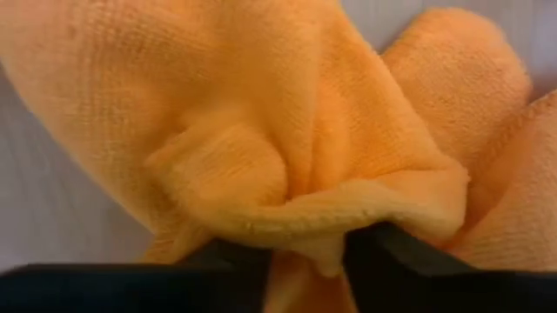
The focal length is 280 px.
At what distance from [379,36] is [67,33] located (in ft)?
0.31

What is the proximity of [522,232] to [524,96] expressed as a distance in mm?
49

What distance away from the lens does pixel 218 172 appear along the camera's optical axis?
7.9cm

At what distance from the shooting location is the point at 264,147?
83 millimetres

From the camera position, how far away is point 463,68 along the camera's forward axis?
9.5 centimetres

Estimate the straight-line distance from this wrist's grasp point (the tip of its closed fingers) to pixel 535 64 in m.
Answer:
0.11

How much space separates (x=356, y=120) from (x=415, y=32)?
0.04 m

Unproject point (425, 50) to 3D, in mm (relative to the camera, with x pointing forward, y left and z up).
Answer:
(93, -48, 36)

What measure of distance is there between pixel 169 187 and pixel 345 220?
50mm

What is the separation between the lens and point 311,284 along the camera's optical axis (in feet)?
0.32

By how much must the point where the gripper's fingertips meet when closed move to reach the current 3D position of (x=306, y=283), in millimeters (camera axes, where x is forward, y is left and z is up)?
(-14, 2, -24)

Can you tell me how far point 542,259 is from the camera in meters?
0.08

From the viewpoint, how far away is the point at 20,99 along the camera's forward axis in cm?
8.4

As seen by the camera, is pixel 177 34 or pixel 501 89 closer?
pixel 177 34

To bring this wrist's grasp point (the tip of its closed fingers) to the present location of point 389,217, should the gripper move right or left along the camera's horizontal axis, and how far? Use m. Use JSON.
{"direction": "right", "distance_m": 0.020}

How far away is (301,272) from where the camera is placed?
0.303 ft

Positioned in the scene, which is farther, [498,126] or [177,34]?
[498,126]

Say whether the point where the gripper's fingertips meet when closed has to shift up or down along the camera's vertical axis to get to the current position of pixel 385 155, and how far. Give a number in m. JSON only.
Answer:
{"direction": "up", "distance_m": 0.019}

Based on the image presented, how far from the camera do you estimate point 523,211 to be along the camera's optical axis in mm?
85

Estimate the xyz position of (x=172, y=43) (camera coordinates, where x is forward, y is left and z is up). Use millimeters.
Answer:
(77, 30, 32)

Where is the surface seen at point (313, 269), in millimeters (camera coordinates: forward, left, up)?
(94, -11, -37)

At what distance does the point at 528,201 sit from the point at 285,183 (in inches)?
2.92

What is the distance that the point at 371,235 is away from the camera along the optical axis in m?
0.07

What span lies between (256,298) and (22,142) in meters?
0.09
